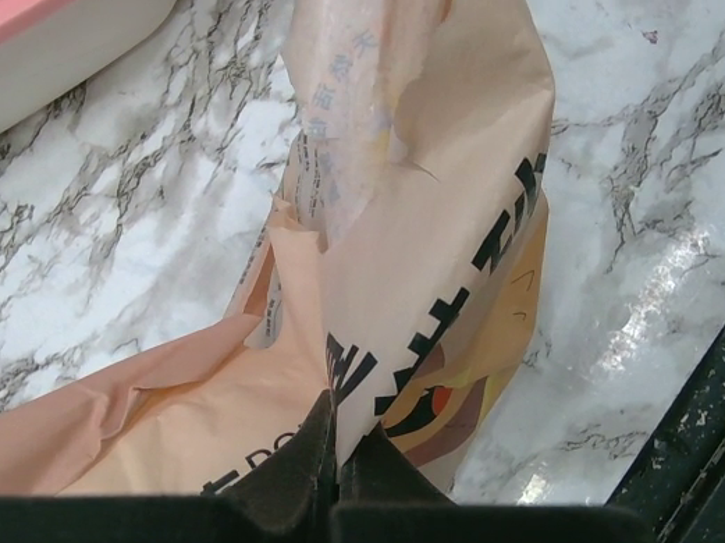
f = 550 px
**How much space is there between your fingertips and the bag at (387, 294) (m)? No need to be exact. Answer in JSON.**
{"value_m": 0.05}

